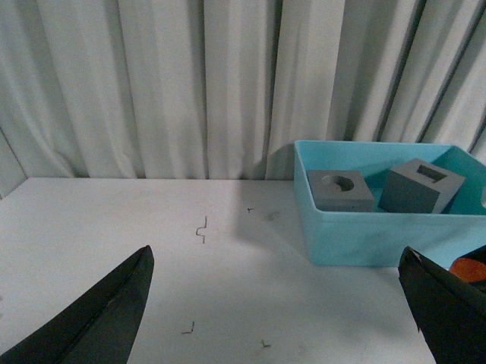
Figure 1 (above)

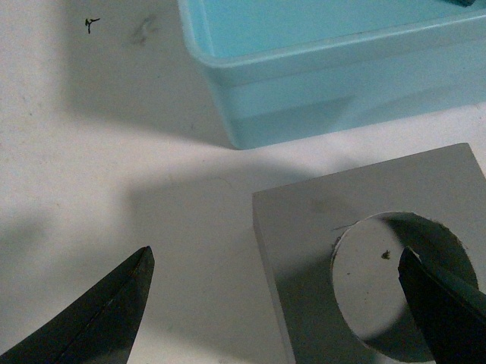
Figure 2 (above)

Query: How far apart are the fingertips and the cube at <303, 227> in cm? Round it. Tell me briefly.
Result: 2 cm from the fingertips.
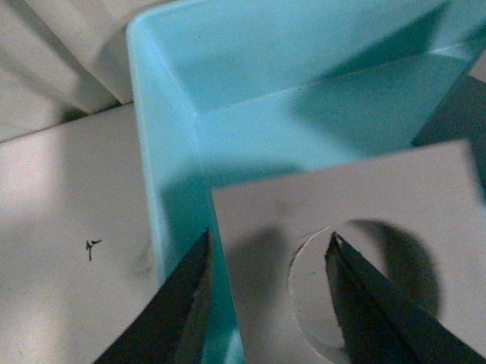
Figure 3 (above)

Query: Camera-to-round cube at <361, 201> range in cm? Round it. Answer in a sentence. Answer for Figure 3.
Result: It's about 13 cm away.
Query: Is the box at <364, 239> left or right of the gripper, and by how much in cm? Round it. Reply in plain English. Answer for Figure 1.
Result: 16 cm to the right to line up with the box at <364, 239>.
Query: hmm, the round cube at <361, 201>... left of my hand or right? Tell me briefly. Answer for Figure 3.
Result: Right for the round cube at <361, 201>.
